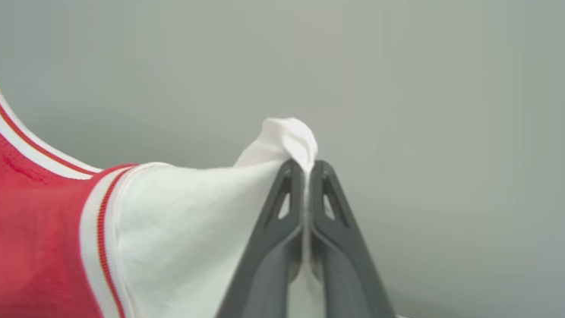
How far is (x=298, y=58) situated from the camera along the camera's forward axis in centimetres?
47.4

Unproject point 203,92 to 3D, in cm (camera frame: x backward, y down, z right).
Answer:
(-56.3, -10.1, -11.9)

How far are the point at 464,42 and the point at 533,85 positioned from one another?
8.9 centimetres

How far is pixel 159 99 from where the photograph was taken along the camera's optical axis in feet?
1.984

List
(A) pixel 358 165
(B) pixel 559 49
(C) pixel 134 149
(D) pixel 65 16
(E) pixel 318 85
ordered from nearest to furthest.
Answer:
(B) pixel 559 49 → (E) pixel 318 85 → (A) pixel 358 165 → (D) pixel 65 16 → (C) pixel 134 149

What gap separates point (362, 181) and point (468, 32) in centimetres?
24.8

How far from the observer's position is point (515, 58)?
384 mm

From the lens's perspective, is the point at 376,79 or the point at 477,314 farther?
the point at 477,314

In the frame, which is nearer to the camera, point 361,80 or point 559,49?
point 559,49

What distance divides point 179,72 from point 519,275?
1.922ft

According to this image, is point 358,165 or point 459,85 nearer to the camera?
point 459,85

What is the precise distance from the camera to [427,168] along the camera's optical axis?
1.630 feet

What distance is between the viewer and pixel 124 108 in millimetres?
649

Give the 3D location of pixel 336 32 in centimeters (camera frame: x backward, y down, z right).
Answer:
(-43.7, -15.2, 6.5)

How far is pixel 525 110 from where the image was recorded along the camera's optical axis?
0.410m

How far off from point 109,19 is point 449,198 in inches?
21.98

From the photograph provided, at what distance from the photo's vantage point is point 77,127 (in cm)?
73.2

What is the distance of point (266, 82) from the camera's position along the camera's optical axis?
511 mm

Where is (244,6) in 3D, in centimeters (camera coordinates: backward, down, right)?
(-46.0, -19.3, -4.8)

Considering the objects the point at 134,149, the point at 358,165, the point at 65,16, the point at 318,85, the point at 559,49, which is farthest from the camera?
the point at 134,149

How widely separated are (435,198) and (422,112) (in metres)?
0.135

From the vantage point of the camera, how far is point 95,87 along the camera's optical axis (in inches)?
25.52

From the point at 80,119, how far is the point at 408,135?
1.962 feet
